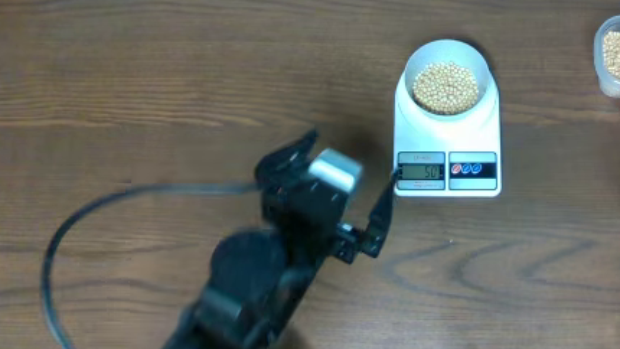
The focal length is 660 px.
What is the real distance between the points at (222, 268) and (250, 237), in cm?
3.2
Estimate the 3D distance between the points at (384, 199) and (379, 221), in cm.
2.9
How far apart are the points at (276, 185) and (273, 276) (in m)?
0.126
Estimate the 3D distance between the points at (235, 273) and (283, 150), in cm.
16.4
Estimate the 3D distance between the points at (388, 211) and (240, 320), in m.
0.181
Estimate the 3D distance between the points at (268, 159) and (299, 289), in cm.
12.5
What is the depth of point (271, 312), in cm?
53.5
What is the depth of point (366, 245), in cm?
64.8
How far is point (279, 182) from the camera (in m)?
0.610
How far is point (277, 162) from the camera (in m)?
0.621
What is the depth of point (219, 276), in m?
0.500
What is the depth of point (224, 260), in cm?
50.7
